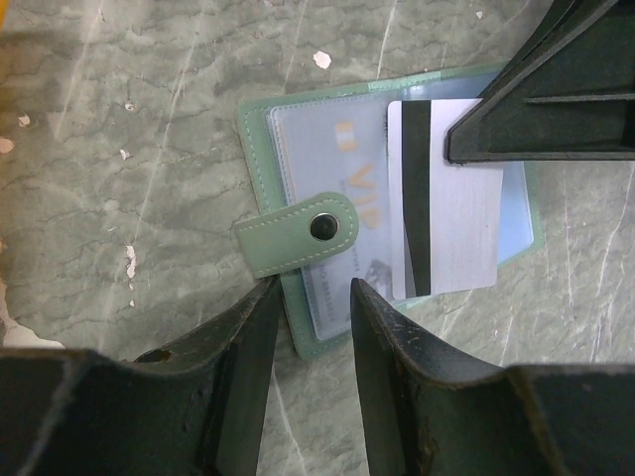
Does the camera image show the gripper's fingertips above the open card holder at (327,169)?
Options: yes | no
no
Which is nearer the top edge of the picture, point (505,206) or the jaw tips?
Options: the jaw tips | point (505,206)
point (505,206)
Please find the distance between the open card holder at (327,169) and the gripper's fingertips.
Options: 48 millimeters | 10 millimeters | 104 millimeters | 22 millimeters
48 millimeters
